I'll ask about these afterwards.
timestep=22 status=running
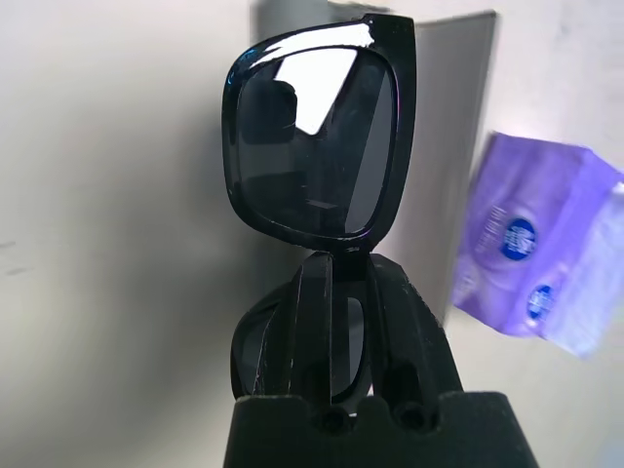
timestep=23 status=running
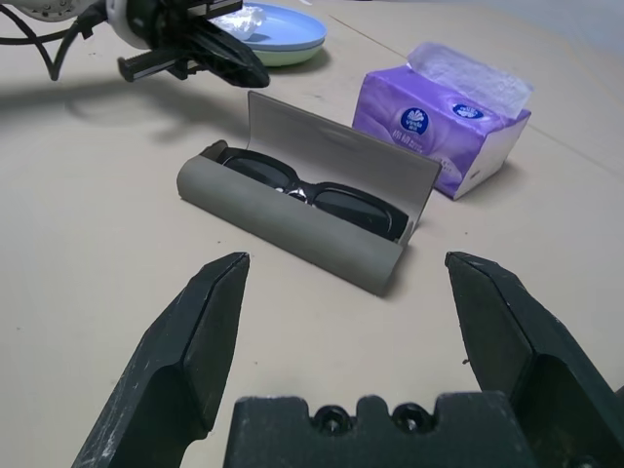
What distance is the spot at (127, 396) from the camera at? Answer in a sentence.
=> The estimated depth of the spot at (127, 396) from the camera is 7.0cm.
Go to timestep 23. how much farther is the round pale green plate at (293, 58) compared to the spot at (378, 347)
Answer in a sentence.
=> Depth-wise, the round pale green plate at (293, 58) exceeds the spot at (378, 347) by 26.9cm.
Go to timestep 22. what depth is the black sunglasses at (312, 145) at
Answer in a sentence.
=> The black sunglasses at (312, 145) lie at roughly 11.5cm from the camera.
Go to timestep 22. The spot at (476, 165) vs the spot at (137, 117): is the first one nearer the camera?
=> No.
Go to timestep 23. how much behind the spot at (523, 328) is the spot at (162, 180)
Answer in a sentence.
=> Relative to the camera, the spot at (162, 180) is deeper than the spot at (523, 328) by 19.2cm.
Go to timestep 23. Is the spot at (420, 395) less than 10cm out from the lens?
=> No.
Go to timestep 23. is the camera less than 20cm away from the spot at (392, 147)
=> No.
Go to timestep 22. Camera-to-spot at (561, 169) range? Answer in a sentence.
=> From the lens, the spot at (561, 169) is about 22.2cm away.
